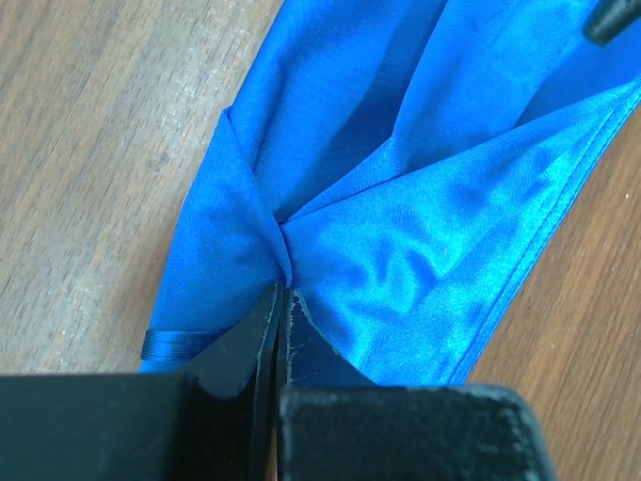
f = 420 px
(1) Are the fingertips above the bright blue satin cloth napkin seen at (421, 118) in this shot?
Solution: No.
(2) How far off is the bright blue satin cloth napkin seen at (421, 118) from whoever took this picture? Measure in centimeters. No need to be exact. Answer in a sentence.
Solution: The depth of the bright blue satin cloth napkin seen at (421, 118) is 16 centimeters.
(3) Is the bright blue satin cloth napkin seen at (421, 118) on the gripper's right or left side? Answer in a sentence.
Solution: The side of the gripper that the bright blue satin cloth napkin seen at (421, 118) is on is the right.
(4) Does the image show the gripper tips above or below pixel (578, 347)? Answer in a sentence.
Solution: In the image, the gripper tips are above pixel (578, 347).
